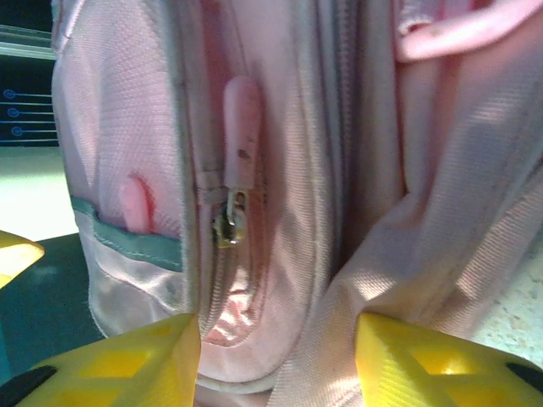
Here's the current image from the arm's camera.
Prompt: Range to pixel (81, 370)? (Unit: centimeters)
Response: about 6.3 cm

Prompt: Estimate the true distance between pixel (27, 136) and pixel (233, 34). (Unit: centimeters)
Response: about 71.2 cm

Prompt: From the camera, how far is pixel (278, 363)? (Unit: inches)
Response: about 4.5 in

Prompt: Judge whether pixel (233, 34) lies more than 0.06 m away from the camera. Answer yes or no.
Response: yes

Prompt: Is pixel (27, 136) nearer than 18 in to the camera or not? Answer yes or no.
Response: no

